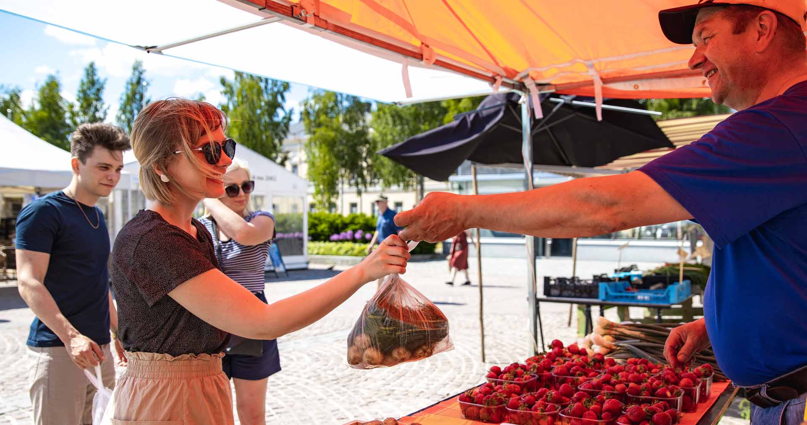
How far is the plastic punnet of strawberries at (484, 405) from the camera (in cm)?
260.5
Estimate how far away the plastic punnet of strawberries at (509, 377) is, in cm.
297.1
